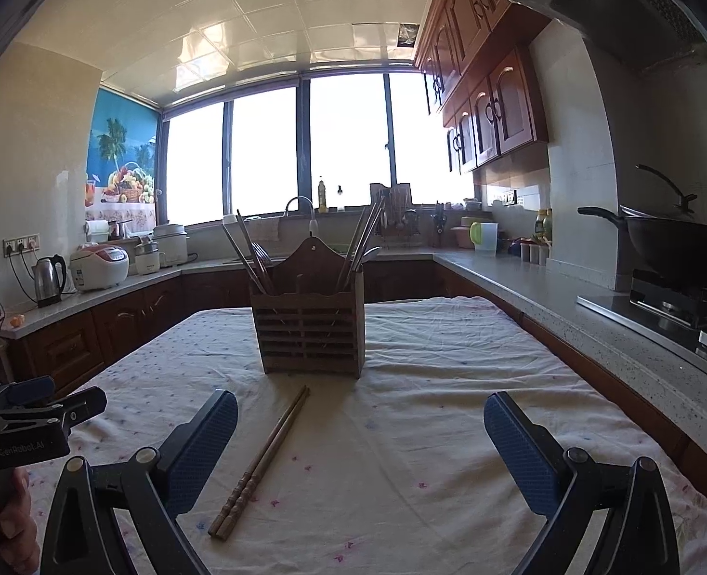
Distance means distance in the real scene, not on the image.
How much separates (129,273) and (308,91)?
6.170 feet

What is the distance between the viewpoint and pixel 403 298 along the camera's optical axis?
1.511 metres

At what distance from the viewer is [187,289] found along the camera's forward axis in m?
1.567

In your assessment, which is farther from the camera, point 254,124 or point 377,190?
point 254,124

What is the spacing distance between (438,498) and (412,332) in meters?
0.365

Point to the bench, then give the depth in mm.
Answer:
(448, 433), 253 mm

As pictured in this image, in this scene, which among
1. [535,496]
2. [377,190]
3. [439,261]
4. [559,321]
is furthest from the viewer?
[377,190]

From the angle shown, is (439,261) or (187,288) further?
(187,288)

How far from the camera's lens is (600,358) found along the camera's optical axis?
11.18 inches

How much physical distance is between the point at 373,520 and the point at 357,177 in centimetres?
219.1

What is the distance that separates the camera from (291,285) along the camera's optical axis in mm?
431

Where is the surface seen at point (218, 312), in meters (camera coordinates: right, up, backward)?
(-0.367, -0.063, -0.750)

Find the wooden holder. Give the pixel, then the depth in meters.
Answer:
(308, 330), 0.382 meters

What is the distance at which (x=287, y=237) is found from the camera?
2015 mm

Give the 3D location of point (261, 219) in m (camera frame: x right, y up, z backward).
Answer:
(-0.656, 0.489, -2.012)

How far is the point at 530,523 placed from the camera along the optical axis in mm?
128

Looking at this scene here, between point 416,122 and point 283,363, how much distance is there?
2215mm

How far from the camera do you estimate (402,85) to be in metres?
1.961

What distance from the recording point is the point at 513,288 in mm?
614
